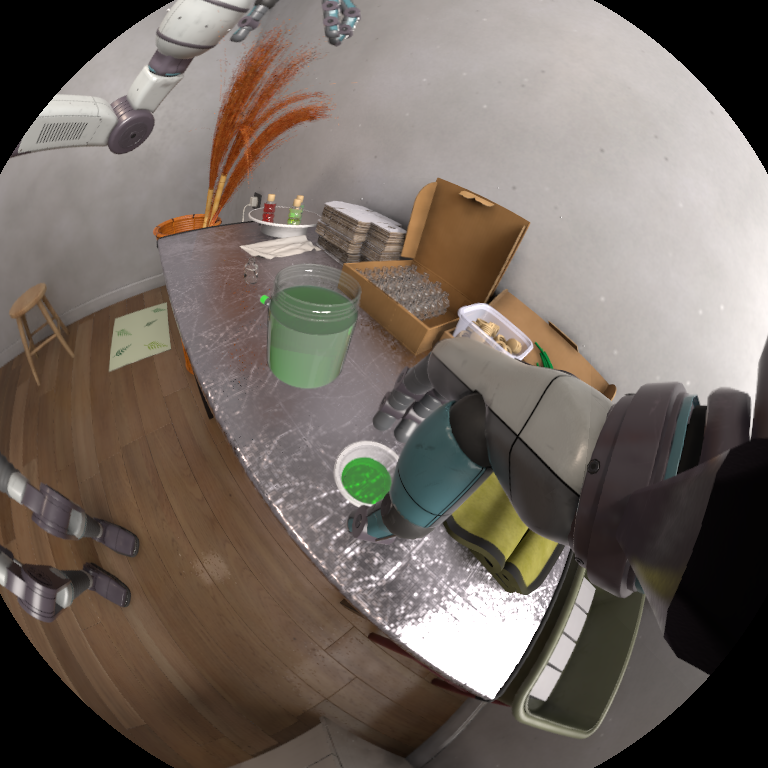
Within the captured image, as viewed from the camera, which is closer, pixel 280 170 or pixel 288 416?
pixel 288 416

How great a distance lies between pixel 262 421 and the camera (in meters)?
0.243

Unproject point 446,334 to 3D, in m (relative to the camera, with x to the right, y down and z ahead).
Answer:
(0.090, -0.071, 0.369)

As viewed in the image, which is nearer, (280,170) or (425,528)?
(425,528)

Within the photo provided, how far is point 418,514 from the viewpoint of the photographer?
10.4cm

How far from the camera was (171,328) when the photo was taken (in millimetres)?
1157

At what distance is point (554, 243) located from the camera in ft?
1.141

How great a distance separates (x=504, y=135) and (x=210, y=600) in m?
1.418

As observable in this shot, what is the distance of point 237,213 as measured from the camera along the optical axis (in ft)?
3.634

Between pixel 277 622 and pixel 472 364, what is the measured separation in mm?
966

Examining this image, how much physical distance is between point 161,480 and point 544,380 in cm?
114.6

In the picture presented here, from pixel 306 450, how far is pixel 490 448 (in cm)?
19.6

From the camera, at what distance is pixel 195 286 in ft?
1.123

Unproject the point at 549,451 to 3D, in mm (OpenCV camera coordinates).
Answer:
(46, 19, 61)

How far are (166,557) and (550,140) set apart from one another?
1.471 meters

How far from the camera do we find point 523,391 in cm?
7.9

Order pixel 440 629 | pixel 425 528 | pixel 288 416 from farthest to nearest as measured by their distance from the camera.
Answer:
pixel 288 416 > pixel 440 629 > pixel 425 528

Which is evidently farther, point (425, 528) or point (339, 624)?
point (339, 624)

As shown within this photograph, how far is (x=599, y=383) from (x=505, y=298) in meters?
0.237

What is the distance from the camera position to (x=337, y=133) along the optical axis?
518mm

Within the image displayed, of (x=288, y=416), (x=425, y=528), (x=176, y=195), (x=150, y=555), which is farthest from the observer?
(x=176, y=195)

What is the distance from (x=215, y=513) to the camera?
2.361 ft

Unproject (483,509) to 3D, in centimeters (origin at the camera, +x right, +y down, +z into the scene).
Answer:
(10.4, 13.2, 24.2)
